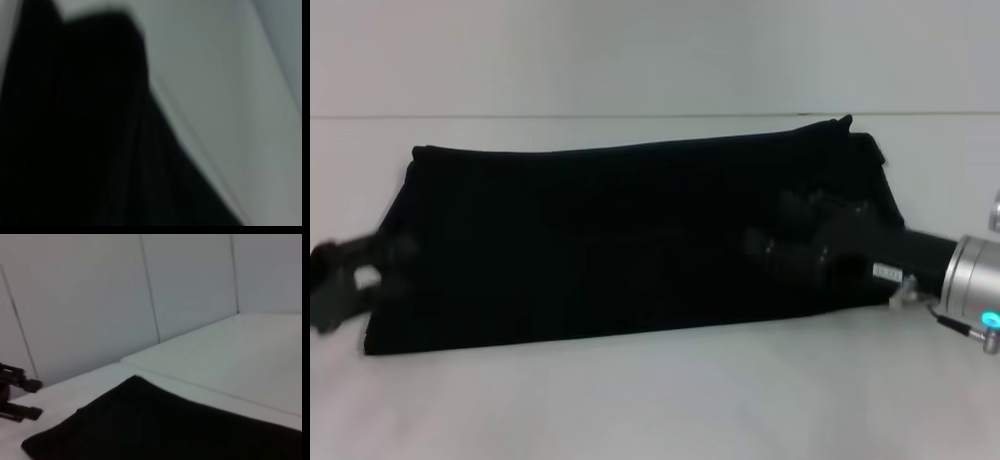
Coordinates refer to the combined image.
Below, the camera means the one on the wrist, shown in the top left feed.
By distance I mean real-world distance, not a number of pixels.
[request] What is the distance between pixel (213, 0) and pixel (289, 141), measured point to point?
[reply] 36.8 centimetres.
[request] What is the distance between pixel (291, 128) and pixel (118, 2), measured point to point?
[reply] 72.3 centimetres.
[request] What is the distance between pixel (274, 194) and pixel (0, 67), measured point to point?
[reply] 57.7 centimetres.
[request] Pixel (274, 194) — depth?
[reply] 76.0 centimetres.
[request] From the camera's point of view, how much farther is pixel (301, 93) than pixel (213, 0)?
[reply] 45.5 centimetres.
